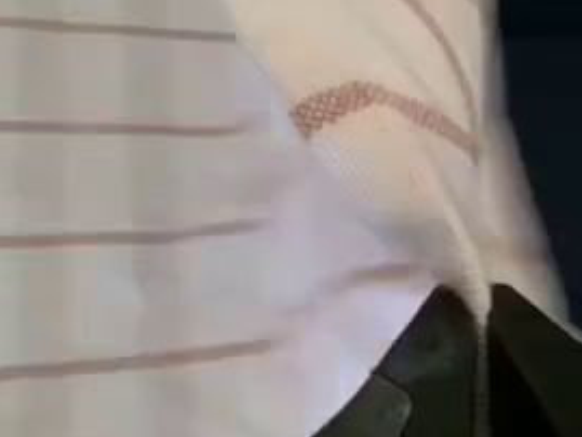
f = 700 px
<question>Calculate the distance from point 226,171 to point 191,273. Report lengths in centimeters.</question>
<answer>approximately 6.2 centimetres</answer>
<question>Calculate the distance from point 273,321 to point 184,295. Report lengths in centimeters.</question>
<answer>approximately 4.7 centimetres</answer>
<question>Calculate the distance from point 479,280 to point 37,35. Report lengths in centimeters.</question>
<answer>approximately 36.1 centimetres</answer>
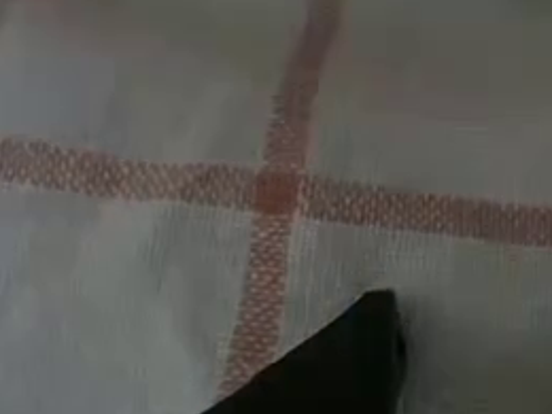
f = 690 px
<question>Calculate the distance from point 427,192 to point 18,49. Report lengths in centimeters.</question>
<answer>approximately 8.2 centimetres</answer>
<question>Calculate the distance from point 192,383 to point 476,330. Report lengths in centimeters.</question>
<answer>approximately 4.6 centimetres</answer>
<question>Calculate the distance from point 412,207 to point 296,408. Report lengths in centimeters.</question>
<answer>approximately 5.4 centimetres</answer>
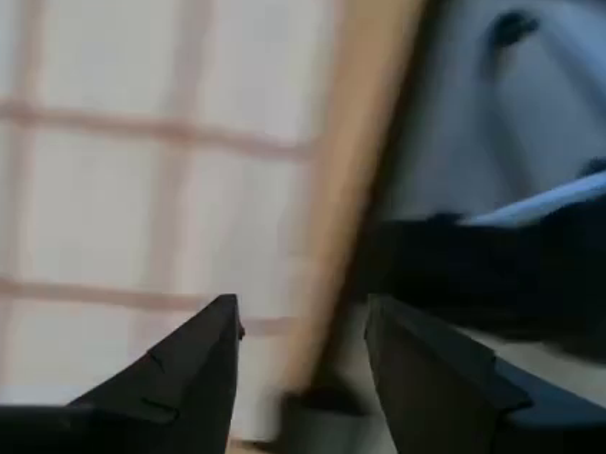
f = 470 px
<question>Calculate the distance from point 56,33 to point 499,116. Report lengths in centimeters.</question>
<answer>approximately 17.7 centimetres</answer>
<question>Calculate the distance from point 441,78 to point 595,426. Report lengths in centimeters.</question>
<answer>approximately 17.3 centimetres</answer>
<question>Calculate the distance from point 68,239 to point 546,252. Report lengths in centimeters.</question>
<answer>approximately 20.2 centimetres</answer>
